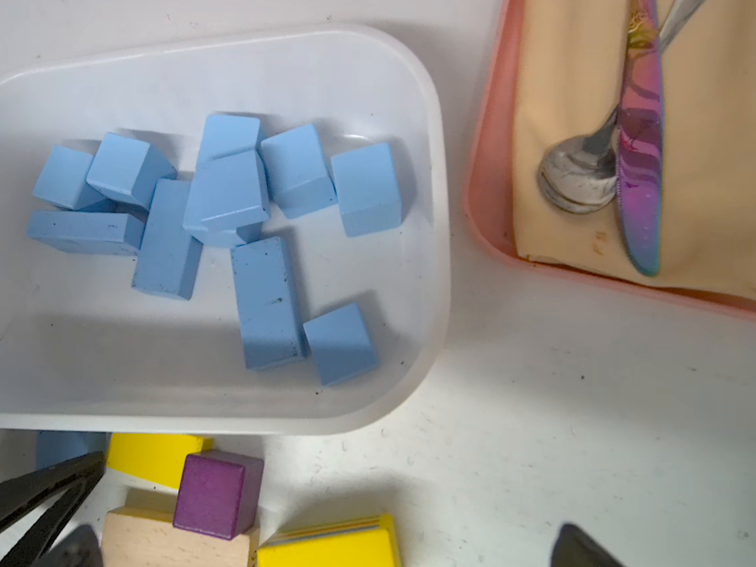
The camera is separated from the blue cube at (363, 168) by 22 centimetres.
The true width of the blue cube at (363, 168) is 3 centimetres.
